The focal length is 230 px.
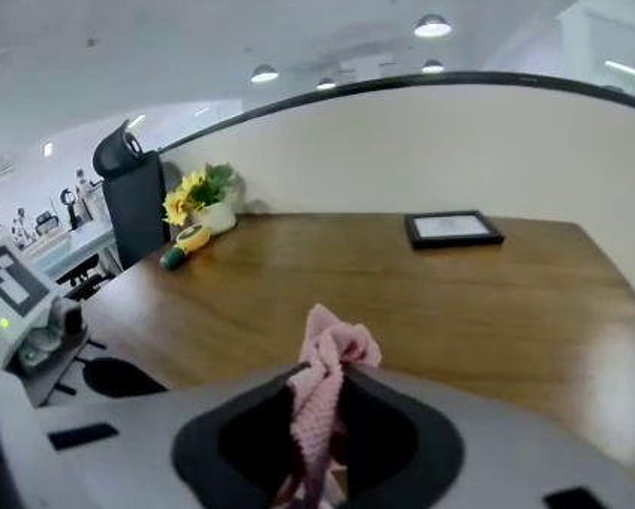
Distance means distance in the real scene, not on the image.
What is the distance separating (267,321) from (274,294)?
0.170 ft

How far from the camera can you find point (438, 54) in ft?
11.749

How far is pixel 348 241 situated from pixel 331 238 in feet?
0.128

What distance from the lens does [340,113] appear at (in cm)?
42.3

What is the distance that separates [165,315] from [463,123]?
615 mm

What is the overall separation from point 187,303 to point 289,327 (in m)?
0.196

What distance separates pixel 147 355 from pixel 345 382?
305 mm

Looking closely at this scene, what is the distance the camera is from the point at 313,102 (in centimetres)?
43.6

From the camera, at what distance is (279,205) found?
61.2 centimetres

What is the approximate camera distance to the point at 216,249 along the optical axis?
0.504 meters

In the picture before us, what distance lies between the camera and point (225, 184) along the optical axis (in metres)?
0.552

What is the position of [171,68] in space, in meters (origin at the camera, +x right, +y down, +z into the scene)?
(-2.523, -3.149, 2.825)

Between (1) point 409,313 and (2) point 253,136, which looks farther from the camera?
(2) point 253,136

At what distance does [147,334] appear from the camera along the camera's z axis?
0.959ft

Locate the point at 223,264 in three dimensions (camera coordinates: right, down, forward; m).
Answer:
(-0.185, 0.020, 0.432)

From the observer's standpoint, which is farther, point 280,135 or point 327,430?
point 280,135

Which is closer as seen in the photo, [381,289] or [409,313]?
[409,313]

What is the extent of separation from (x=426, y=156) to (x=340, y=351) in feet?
1.388

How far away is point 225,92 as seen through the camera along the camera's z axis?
401.8 cm

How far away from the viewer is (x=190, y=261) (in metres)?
0.476

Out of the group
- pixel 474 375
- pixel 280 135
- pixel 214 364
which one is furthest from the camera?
pixel 280 135

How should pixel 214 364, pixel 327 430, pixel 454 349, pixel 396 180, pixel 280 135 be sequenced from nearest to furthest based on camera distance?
pixel 327 430 < pixel 454 349 < pixel 214 364 < pixel 396 180 < pixel 280 135

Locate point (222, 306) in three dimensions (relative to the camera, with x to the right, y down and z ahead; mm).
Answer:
(-142, 77, 321)
